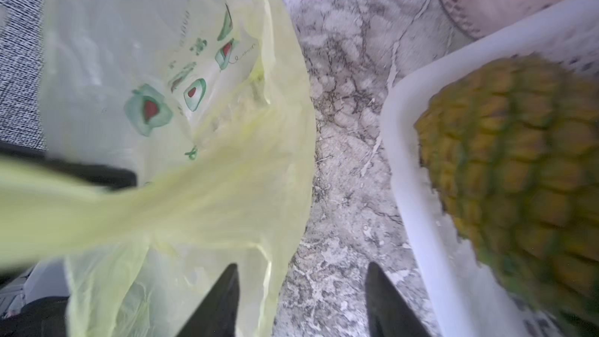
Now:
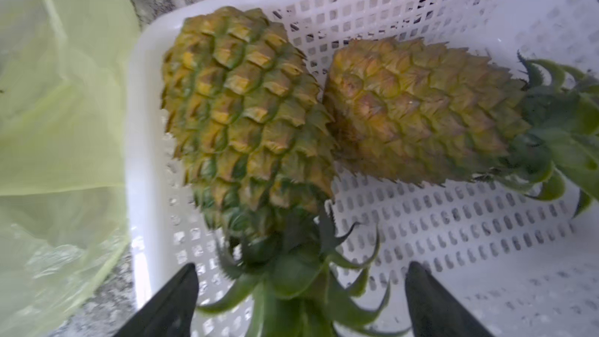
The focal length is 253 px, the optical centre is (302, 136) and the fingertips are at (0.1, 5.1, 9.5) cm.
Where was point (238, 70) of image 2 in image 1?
[560, 130]
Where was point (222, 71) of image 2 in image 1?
[540, 133]
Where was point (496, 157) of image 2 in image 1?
out of view
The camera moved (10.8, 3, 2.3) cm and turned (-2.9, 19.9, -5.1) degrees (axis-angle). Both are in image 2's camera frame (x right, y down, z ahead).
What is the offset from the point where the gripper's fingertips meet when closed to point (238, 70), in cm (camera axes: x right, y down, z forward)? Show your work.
Match in image 1: (560, 130)
Lens distortion: small
Corrected for the turn = (560, 130) rotated by (2.9, -19.9, 5.1) degrees = (424, 134)
Disparity in x = 424 − 238 = 186 px
Pixels from centre = 424 − 302 = 122 px
Depth = (focal length × move right − pixels from centre × move ahead) ÷ disparity = (253 × 10.8 − 122 × 2.3) ÷ 186 = (2732.4 − 280.6) ÷ 186 = 2451.8 ÷ 186 = 13.2 cm
Right of the camera ≈ -3.4 cm
Down from the camera ≈ -3.2 cm
From the fingertips = (right, down, depth) − fingertips = (-3.4, -3.2, 13.2) − (0.1, 5.1, 9.5) = (-3.5, -8.3, 3.7) cm
Would closing now pinch that exact spot? no
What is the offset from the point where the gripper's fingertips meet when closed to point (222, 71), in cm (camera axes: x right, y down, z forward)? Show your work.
Match in image 1: (540, 133)
Lens distortion: small
Corrected for the turn = (540, 133) rotated by (2.9, -19.9, 5.1) degrees = (411, 135)
Disparity in x = 411 − 222 = 189 px
Pixels from centre = 411 − 302 = 109 px
Depth = (focal length × move right − pixels from centre × move ahead) ÷ disparity = (253 × 10.8 − 109 × 2.3) ÷ 189 = (2732.4 − 250.7) ÷ 189 = 2481.7 ÷ 189 = 13.1 cm
Right of the camera ≈ -4.1 cm
Down from the camera ≈ -3.1 cm
From the fingertips = (right, down, depth) − fingertips = (-4.1, -3.1, 13.1) − (0.1, 5.1, 9.5) = (-4.2, -8.2, 3.6) cm
Would closing now pinch that exact spot? no
